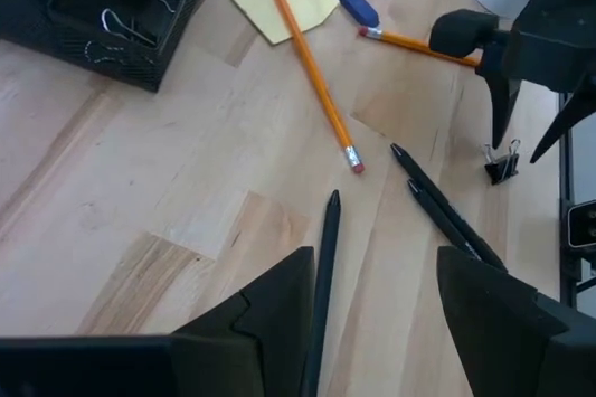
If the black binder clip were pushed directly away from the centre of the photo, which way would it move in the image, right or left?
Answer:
Right.
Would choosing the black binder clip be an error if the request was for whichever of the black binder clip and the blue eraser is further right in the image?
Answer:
No.
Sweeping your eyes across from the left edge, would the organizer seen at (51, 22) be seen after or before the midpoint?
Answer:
Before.
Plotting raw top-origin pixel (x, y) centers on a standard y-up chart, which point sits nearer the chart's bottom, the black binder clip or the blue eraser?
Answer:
The blue eraser.
